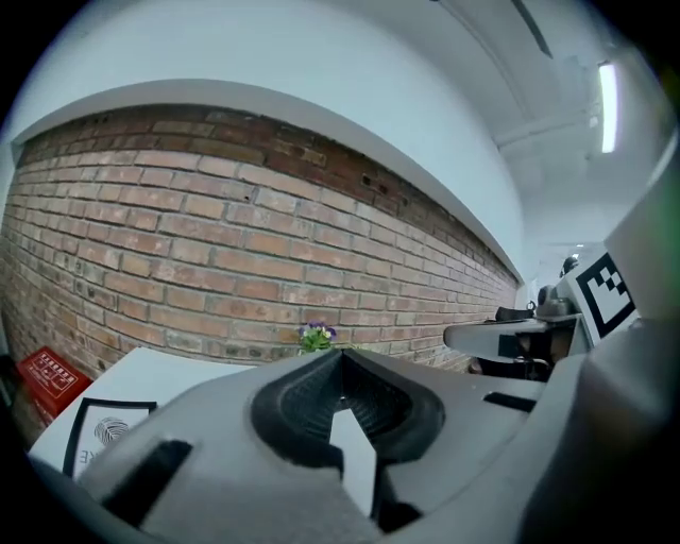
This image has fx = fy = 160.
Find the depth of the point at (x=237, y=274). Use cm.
36.3 cm

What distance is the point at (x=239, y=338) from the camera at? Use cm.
36.3 cm

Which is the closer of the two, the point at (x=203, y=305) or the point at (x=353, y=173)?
the point at (x=203, y=305)

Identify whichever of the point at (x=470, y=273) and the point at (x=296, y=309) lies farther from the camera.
the point at (x=470, y=273)

